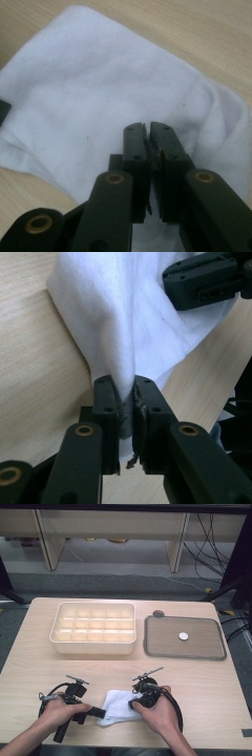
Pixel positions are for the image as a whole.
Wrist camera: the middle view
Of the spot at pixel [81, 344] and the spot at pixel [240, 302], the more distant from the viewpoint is the spot at pixel [240, 302].
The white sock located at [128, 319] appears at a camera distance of 9.0 cm.
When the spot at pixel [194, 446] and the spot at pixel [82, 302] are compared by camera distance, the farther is the spot at pixel [82, 302].
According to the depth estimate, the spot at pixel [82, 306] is 8.6 cm from the camera.
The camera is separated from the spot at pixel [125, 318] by 8.8 cm.
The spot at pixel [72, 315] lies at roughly 9.0 cm from the camera.
